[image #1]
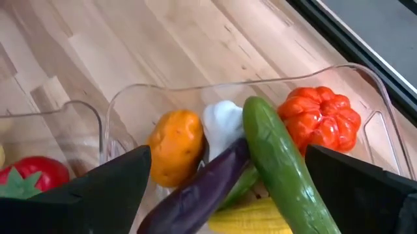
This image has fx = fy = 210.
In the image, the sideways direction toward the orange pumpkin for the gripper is right.
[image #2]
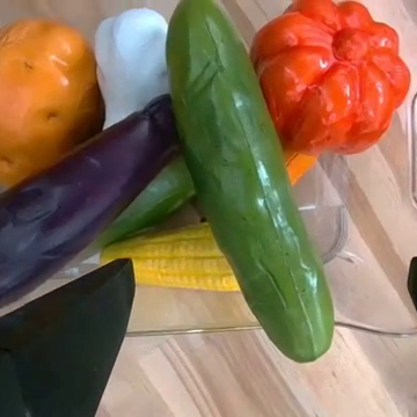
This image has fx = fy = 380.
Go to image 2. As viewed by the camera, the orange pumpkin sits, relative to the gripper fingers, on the right.
